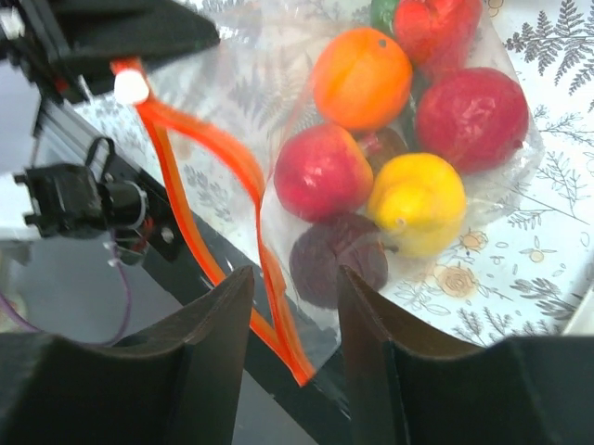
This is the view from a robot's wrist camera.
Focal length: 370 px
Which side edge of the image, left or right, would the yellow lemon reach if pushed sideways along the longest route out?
Left.

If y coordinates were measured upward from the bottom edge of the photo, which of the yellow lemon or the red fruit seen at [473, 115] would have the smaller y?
The yellow lemon.

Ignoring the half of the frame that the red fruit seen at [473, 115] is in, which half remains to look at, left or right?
Left.

